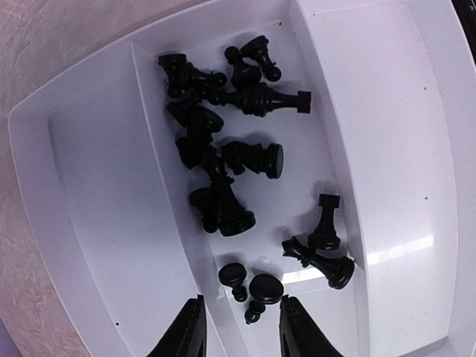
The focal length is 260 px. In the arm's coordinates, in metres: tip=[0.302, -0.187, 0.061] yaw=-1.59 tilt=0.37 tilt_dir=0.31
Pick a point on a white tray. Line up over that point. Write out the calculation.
White tray: at (90, 223)
Where the gripper would land: (252, 257)
Offset right in the picture ≈ -0.110 m
Offset up in the picture ≈ 0.015 m
Picture right, in the arm's axes = (cos(yaw), sin(yaw)) = (cos(-1.59), sin(-1.59)) = (-0.019, -1.000)
Picture up, in the arm's axes = (-sin(yaw), cos(yaw)) = (1.000, -0.019)
Move = offset right × picture right + offset up × picture up = -0.110 × (-0.019, -1.000) + 0.015 × (1.000, -0.019) = (0.017, 0.110) m
Target = tip + move = (0.302, -0.187) + (0.017, 0.110) = (0.319, -0.077) m
Distance to move = √(0.017² + 0.110²) = 0.111 m
Lined up before the move (within 0.02 m)? 0.111 ≥ 0.02, so no
